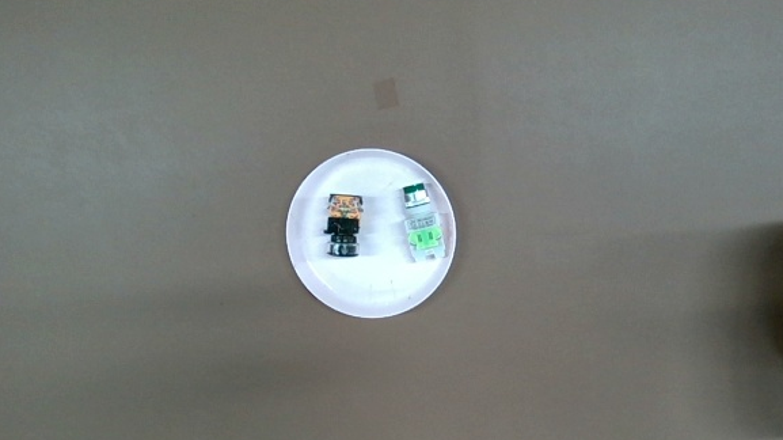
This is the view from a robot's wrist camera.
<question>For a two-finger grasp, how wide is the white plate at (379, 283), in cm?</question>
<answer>approximately 18.6 cm</answer>
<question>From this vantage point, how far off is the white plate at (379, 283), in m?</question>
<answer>approximately 0.598 m</answer>
